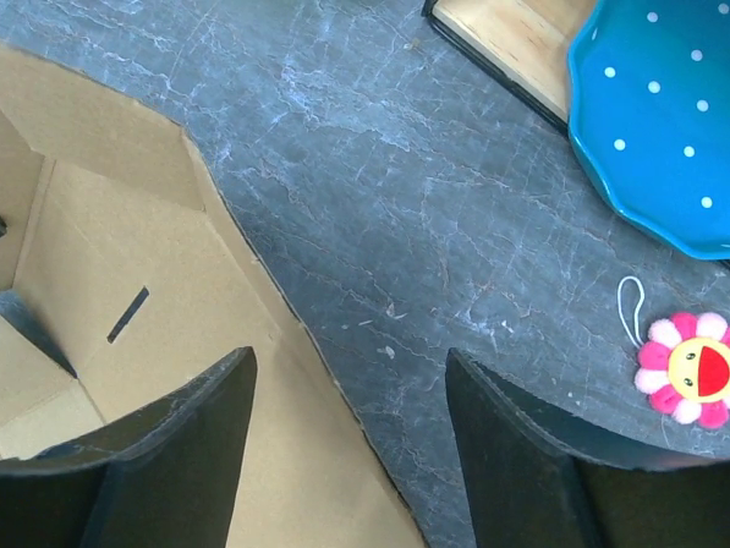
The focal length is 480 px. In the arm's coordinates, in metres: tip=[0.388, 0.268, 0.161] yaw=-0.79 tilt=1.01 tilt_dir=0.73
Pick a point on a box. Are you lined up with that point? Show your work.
Box: pixel (122, 251)
Going straight down, the gripper lands at: (334, 363)
Gap right in the image ≈ -0.089 m
Gap up in the image ≈ 0.045 m
Image right, in the arm's axes = (cos(yaw), sin(yaw)) = (cos(-0.79), sin(-0.79)) = (0.704, -0.710)
Image up, in the arm's axes = (-sin(yaw), cos(yaw)) = (0.710, 0.704)
Move = gap right × image right + gap up × image up = -0.089 × (0.704, -0.710) + 0.045 × (0.710, 0.704) = (-0.031, 0.095) m
Target = tip + move = (0.388, 0.268) + (-0.031, 0.095) = (0.357, 0.363) m
Distance to move = √((-0.031)² + 0.095²) = 0.100 m
Lined up (within 0.02 m)? 0.100 ≥ 0.02, so no
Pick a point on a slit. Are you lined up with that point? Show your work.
Slit: pixel (142, 296)
Going straight down, the gripper lands at: (334, 363)
Gap right in the image ≈ -0.083 m
Gap up in the image ≈ 0.027 m
Image right, in the arm's axes = (cos(yaw), sin(yaw)) = (cos(-0.79), sin(-0.79)) = (0.704, -0.710)
Image up, in the arm's axes = (-sin(yaw), cos(yaw)) = (0.710, 0.704)
Move = gap right × image right + gap up × image up = -0.083 × (0.704, -0.710) + 0.027 × (0.710, 0.704) = (-0.039, 0.078) m
Target = tip + move = (0.388, 0.268) + (-0.039, 0.078) = (0.349, 0.346) m
Distance to move = √((-0.039)² + 0.078²) = 0.087 m
Lined up (within 0.02 m)? 0.087 ≥ 0.02, so no
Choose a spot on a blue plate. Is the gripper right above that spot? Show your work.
Blue plate: pixel (658, 122)
Going straight down, the gripper lands at: (334, 363)
Gap right in the image ≈ 0.199 m
Gap up in the image ≈ 0.145 m
Image right, in the arm's axes = (cos(yaw), sin(yaw)) = (cos(-0.79), sin(-0.79)) = (0.704, -0.710)
Image up, in the arm's axes = (-sin(yaw), cos(yaw)) = (0.710, 0.704)
Move = gap right × image right + gap up × image up = 0.199 × (0.704, -0.710) + 0.145 × (0.710, 0.704) = (0.243, -0.039) m
Target = tip + move = (0.388, 0.268) + (0.243, -0.039) = (0.631, 0.229) m
Distance to move = √(0.243² + (-0.039)²) = 0.246 m
Lined up (within 0.02 m)? 0.246 ≥ 0.02, so no
